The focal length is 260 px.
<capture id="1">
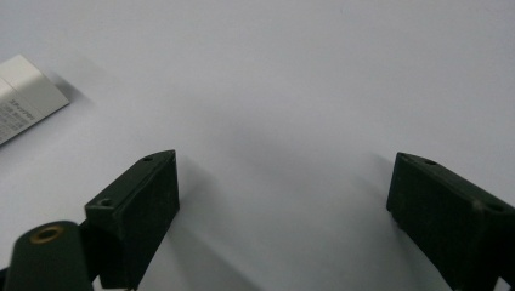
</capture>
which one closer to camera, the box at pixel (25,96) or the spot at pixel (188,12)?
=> the box at pixel (25,96)
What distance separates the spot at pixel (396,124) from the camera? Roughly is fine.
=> about 5 inches
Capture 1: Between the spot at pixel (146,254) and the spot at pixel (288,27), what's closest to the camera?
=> the spot at pixel (146,254)
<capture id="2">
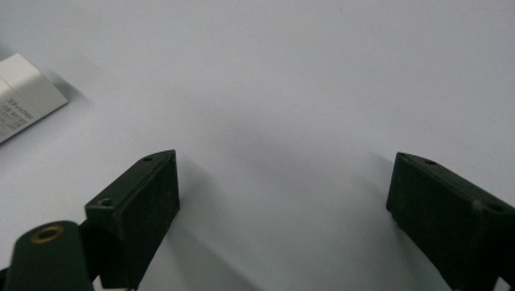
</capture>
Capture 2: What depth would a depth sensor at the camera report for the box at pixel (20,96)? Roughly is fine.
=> about 4 inches
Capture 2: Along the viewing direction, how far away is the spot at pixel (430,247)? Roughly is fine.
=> about 3 inches
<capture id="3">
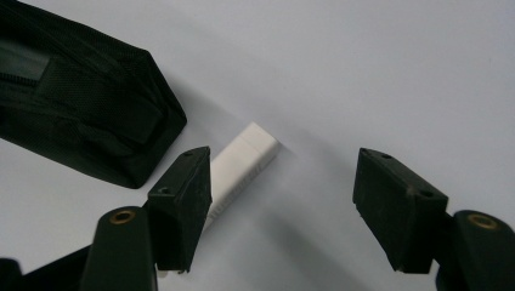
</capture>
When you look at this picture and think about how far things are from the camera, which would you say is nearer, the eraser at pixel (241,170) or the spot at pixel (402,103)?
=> the eraser at pixel (241,170)
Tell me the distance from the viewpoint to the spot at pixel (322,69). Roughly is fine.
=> about 7 inches
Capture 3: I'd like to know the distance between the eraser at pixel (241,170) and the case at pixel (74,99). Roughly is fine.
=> about 3 inches
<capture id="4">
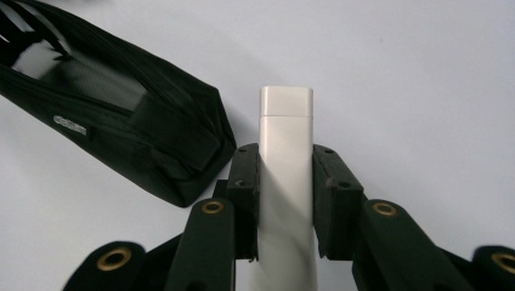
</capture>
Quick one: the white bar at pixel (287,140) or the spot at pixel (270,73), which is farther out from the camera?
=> the spot at pixel (270,73)
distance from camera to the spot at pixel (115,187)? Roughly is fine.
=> about 7 inches
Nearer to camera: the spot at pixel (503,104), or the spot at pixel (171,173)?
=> the spot at pixel (171,173)
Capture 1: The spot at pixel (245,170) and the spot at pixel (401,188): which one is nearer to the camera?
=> the spot at pixel (401,188)
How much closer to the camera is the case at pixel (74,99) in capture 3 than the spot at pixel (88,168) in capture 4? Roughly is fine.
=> 4 inches
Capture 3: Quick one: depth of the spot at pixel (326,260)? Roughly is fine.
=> about 5 inches
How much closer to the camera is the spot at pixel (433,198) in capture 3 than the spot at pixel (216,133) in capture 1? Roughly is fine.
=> 2 inches
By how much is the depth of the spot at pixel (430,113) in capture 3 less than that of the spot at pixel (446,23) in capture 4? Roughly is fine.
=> 2 inches
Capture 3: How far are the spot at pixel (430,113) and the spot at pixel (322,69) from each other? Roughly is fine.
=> about 3 inches
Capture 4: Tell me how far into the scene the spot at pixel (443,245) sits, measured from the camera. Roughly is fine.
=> about 6 inches
